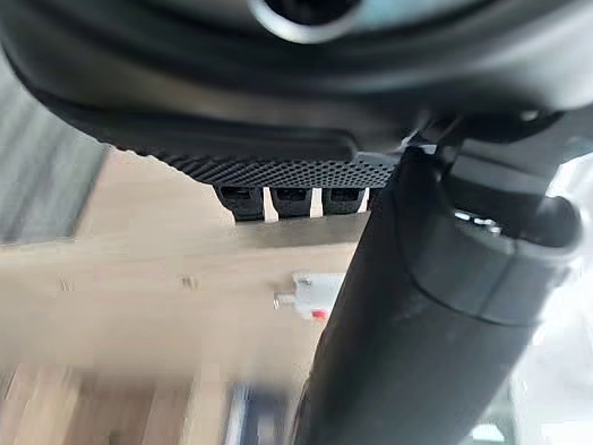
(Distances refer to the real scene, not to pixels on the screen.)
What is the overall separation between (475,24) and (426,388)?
5.9 cm

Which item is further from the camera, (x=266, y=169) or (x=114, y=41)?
(x=266, y=169)

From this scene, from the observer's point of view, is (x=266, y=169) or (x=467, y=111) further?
(x=266, y=169)

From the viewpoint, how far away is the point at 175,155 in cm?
7.2

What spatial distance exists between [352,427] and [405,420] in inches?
0.46

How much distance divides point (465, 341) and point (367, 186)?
0.053 meters

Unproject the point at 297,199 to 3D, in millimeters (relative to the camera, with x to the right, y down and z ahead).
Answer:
(0, -8, 127)

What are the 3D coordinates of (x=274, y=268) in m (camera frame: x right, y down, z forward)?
(-0.010, 0.021, 0.151)

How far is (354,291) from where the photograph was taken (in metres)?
0.069

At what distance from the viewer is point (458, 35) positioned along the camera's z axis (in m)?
0.043

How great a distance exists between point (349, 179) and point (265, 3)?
0.052 m

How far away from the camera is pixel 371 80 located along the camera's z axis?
0.158 ft

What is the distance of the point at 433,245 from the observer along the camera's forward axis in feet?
0.172

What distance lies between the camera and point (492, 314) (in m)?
0.052

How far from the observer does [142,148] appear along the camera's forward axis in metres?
0.068

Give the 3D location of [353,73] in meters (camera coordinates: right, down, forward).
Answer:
(0.008, -0.020, 0.048)

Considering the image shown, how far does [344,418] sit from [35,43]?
8.3cm

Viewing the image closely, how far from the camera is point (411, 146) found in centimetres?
6.0

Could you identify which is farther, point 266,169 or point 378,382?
point 266,169

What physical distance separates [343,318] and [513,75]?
2.04 inches

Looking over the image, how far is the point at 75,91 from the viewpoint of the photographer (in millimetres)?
58
